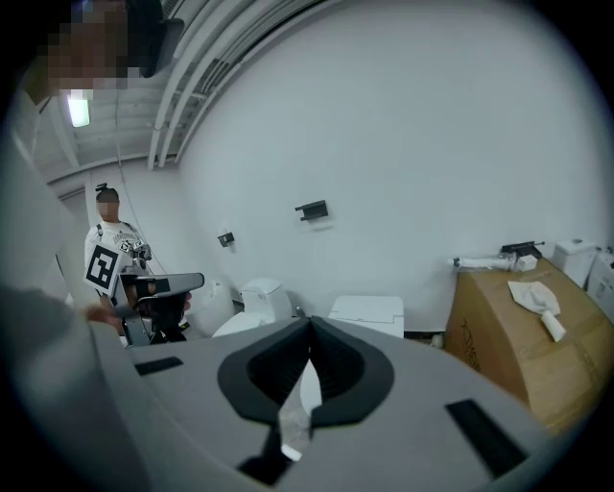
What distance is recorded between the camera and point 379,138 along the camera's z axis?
585 mm

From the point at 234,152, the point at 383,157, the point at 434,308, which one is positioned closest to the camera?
the point at 383,157

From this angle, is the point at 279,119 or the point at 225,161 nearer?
the point at 279,119

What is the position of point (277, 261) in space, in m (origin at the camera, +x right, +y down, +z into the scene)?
(-0.281, 0.129, 1.241)

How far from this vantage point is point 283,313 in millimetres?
1053

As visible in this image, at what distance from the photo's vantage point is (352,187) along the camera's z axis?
748 mm

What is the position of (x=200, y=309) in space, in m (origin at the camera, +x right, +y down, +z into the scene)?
(-1.252, 0.722, 1.358)

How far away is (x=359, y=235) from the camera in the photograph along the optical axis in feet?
2.710

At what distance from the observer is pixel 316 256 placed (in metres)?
1.024

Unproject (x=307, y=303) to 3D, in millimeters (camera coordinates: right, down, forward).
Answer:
(-22, 503, 1249)

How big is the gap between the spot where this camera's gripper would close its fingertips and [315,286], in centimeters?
106.0

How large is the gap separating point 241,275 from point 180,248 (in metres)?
1.220

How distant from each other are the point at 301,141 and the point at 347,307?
3.400 ft

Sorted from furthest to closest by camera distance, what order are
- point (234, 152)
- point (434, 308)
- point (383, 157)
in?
point (234, 152)
point (434, 308)
point (383, 157)

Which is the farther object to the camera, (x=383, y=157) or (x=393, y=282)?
(x=393, y=282)

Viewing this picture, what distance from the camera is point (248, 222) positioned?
1249 mm

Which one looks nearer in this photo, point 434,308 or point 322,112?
point 322,112

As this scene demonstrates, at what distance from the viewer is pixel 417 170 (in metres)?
0.556

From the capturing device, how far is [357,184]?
72.6 cm

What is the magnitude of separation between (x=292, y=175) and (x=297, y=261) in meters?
0.634

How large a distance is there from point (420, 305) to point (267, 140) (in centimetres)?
152.6

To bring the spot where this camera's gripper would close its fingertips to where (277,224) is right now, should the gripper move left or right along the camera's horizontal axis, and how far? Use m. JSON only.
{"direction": "left", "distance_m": 0.241}

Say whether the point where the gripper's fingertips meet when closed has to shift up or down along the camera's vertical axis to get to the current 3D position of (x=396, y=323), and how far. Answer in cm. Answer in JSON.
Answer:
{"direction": "down", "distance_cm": 30.8}

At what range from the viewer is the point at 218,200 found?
1.382m

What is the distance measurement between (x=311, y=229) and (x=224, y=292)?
1437 millimetres

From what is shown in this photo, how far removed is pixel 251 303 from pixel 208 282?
1.022 m

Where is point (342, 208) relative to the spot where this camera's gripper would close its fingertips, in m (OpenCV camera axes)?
(0.199, -0.280, 0.708)
